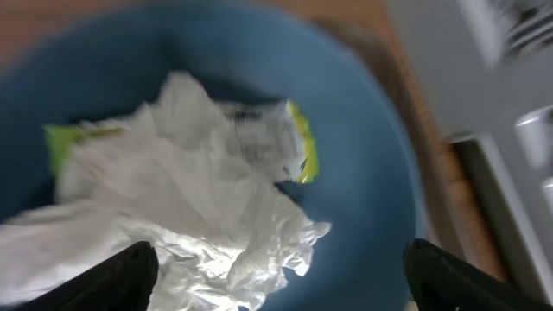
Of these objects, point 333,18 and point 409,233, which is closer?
point 409,233

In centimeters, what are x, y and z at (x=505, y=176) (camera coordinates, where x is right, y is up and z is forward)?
(15.3, -1.4, 18.8)

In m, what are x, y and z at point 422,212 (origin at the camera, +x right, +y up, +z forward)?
(0.075, -0.030, 0.145)

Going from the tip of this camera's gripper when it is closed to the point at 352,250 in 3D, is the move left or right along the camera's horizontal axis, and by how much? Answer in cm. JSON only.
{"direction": "right", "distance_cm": 4.5}

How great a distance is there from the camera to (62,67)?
0.121 m

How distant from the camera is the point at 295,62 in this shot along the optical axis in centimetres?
15.5

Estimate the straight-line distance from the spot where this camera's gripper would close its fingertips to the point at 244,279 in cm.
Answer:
4.8

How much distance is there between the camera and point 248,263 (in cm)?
13.2

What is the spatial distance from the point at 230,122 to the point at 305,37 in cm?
5.9

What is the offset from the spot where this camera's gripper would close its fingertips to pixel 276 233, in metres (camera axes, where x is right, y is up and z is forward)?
(0.000, -0.004, 0.043)

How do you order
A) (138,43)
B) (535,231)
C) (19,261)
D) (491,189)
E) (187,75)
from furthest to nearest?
(491,189)
(535,231)
(187,75)
(138,43)
(19,261)

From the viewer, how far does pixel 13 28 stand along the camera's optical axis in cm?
15.8

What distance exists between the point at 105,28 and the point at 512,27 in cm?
21.9

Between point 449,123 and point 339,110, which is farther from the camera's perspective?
point 449,123

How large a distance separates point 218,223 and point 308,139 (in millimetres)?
74

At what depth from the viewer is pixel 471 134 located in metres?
0.201

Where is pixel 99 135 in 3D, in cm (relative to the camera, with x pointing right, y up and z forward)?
(-8.1, 0.9, 12.6)

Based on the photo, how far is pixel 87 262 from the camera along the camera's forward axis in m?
0.108

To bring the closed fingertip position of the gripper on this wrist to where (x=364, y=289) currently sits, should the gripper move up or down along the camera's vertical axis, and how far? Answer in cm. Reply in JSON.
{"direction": "down", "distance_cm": 3.9}

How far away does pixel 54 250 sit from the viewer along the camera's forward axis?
10.7 centimetres

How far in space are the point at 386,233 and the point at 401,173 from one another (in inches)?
1.35

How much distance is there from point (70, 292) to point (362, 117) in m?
0.145

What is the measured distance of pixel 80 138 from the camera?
0.410 ft

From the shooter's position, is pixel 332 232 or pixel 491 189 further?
pixel 491 189

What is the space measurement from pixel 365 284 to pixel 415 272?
0.071 m

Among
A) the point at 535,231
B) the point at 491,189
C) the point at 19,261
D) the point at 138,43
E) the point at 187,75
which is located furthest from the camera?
the point at 491,189

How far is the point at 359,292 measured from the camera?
0.502 feet
